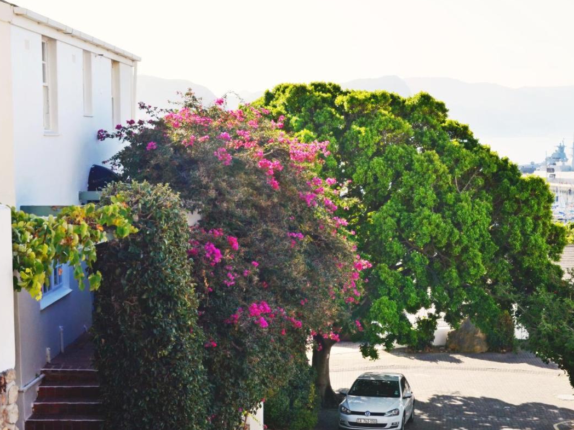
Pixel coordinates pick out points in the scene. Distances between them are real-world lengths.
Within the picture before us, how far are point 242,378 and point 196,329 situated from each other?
161 cm

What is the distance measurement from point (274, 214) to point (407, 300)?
27.8 feet

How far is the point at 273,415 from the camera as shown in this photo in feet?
67.7

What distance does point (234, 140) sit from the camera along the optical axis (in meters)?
15.1

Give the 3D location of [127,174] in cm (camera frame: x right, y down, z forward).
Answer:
(-316, -81, 1570)

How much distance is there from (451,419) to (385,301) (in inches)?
189

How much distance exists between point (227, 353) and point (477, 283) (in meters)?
12.7

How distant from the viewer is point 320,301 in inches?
584

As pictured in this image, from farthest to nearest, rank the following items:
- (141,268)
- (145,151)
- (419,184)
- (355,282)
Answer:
(419,184), (355,282), (145,151), (141,268)

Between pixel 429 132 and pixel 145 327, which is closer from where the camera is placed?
pixel 145 327

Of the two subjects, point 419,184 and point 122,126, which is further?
point 419,184

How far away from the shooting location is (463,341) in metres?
35.4

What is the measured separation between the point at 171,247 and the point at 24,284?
2724 millimetres

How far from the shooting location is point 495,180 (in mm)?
24257

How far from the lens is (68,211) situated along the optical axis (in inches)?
384

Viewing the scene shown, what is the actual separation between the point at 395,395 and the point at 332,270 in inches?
287

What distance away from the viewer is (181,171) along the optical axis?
14.7 m

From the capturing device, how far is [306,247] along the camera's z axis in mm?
15724

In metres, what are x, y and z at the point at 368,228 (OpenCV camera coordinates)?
(2.37, 0.40, 22.73)

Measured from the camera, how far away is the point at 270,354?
13.3 metres

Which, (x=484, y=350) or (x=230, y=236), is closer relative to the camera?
(x=230, y=236)

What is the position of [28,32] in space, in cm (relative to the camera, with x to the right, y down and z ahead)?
(-438, -309, 1342)

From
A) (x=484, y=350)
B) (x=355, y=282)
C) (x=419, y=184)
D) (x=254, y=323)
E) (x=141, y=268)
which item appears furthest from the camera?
(x=484, y=350)
